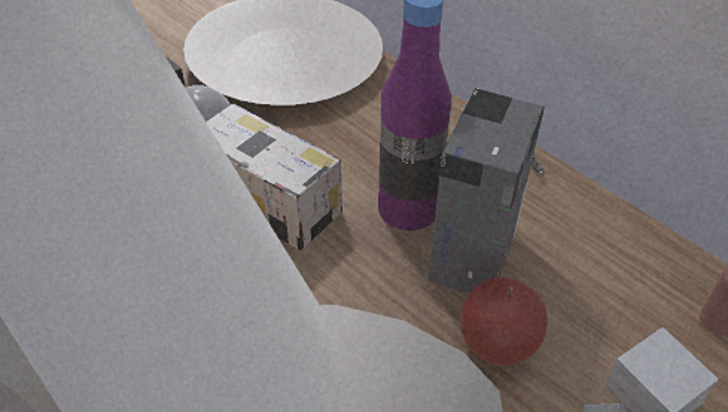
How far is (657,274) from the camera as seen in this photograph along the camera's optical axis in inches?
26.08

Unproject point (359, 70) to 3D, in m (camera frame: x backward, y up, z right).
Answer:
(-0.849, 0.155, -0.004)

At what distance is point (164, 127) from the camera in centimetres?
23.4

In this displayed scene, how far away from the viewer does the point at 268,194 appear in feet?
2.15

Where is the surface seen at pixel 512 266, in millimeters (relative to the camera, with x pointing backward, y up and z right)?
(-669, -57, 138)

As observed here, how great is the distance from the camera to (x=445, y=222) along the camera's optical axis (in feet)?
1.96

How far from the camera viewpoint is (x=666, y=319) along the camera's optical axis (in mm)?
627

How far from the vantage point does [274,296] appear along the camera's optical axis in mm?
234

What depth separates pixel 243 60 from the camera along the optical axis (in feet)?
2.88

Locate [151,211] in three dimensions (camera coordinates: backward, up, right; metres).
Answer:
(-0.221, -0.002, -0.061)

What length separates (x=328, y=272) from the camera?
0.67 m

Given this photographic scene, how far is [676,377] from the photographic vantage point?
1.780ft
